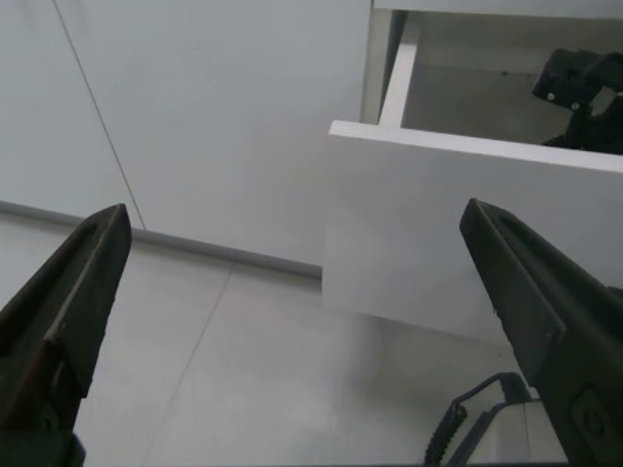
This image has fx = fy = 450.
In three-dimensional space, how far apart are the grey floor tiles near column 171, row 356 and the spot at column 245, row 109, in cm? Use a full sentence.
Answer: As the crow flies, the grey floor tiles near column 171, row 356 to the spot at column 245, row 109 is 44.3 centimetres.
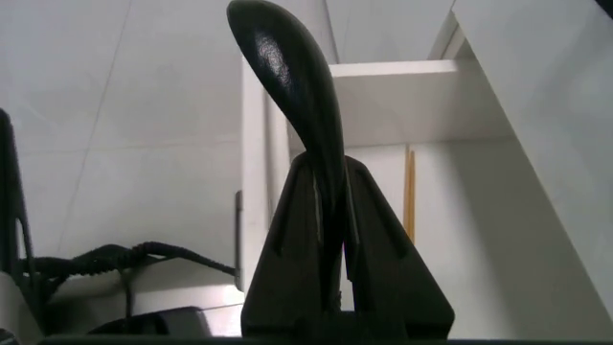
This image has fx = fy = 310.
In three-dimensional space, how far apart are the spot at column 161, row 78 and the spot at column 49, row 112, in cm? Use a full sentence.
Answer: As the crow flies, the spot at column 161, row 78 to the spot at column 49, row 112 is 35.4 centimetres.
